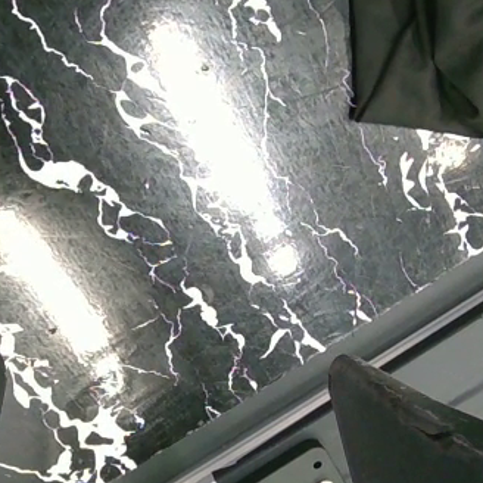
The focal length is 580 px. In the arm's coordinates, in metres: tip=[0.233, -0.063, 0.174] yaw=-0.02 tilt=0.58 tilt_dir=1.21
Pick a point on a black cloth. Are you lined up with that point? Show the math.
Black cloth: at (477, 31)
Going straight down, the gripper lands at: (103, 232)
Error right in the picture ≈ 0.169 m
Error up in the picture ≈ 0.100 m
Picture right, in the arm's axes = (cos(yaw), sin(yaw)) = (cos(-0.02), sin(-0.02)) = (1.000, -0.020)
Picture up, in the arm's axes = (-sin(yaw), cos(yaw)) = (0.020, 1.000)
Move = error right * picture right + error up * picture up = 0.169 * (1.000, -0.020) + 0.100 * (0.020, 1.000) = (0.171, 0.097) m
New position = tip + move = (0.233, -0.063) + (0.171, 0.097) = (0.404, 0.034) m
Distance to move = sqrt(0.171^2 + 0.097^2) = 0.197 m
Lined up (within 0.02 m)? 0.197 >= 0.02, so no
